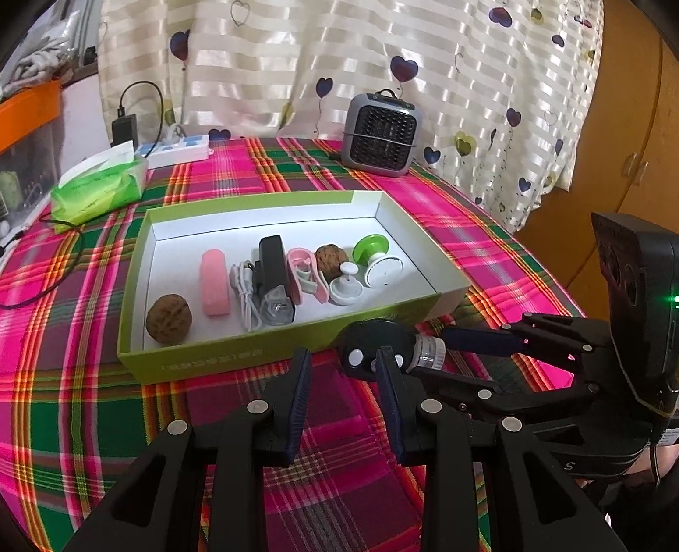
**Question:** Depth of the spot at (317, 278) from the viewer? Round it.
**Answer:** 8 inches

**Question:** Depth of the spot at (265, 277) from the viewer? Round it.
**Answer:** 7 inches

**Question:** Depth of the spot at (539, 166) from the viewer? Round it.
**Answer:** 26 inches

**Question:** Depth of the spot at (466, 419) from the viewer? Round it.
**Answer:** 3 inches

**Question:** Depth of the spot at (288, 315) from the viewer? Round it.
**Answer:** 7 inches

